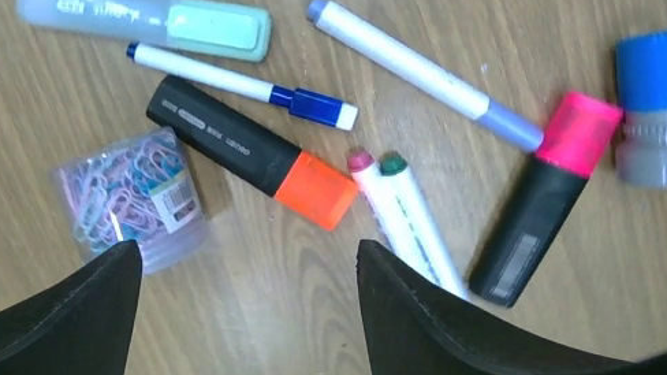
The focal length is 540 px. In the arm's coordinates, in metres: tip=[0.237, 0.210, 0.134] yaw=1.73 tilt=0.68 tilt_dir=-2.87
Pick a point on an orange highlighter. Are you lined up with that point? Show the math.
Orange highlighter: pixel (252, 152)
Spot straight below the gripper: (274, 182)
Offset right in the image ≈ -0.011 m
Offset up in the image ≈ 0.014 m
Image right, in the arm's axes = (cos(yaw), sin(yaw)) = (cos(1.73), sin(1.73)) = (-0.159, 0.987)
Image up, in the arm's axes = (-sin(yaw), cos(yaw)) = (-0.987, -0.159)
Move = offset right × image right + offset up × image up = -0.011 × (-0.159, 0.987) + 0.014 × (-0.987, -0.159) = (-0.012, -0.013) m
Goal = tip + move = (0.237, 0.210) + (-0.012, -0.013) = (0.225, 0.197) m
Distance to move = √((-0.012)² + (-0.013)²) = 0.018 m
Lined up (within 0.02 m)? 0.018 < 0.02, so yes
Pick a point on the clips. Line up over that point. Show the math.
Clips: pixel (131, 199)
Spot straight below the gripper: (274, 182)
Offset right in the image ≈ -0.059 m
Offset up in the image ≈ -0.002 m
Image right, in the arm's axes = (cos(yaw), sin(yaw)) = (cos(1.73), sin(1.73)) = (-0.159, 0.987)
Image up, in the arm's axes = (-sin(yaw), cos(yaw)) = (-0.987, -0.159)
Move = offset right × image right + offset up × image up = -0.059 × (-0.159, 0.987) + (-0.002) × (-0.987, -0.159) = (0.011, -0.058) m
Goal = tip + move = (0.237, 0.210) + (0.011, -0.058) = (0.248, 0.152) m
Distance to move = √(0.011² + (-0.058)²) = 0.059 m
Lined up already (within 0.02 m)? 0.059 ≥ 0.02, so no
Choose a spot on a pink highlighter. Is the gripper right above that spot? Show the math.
Pink highlighter: pixel (547, 196)
Spot straight below the gripper: (274, 182)
Offset right in the image ≈ 0.125 m
Offset up in the image ≈ -0.006 m
Image right, in the arm's axes = (cos(yaw), sin(yaw)) = (cos(1.73), sin(1.73)) = (-0.159, 0.987)
Image up, in the arm's axes = (-sin(yaw), cos(yaw)) = (-0.987, -0.159)
Move = offset right × image right + offset up × image up = 0.125 × (-0.159, 0.987) + (-0.006) × (-0.987, -0.159) = (-0.014, 0.124) m
Goal = tip + move = (0.237, 0.210) + (-0.014, 0.124) = (0.223, 0.334) m
Distance to move = √((-0.014)² + 0.124²) = 0.125 m
Lined up (within 0.02 m)? 0.125 ≥ 0.02, so no
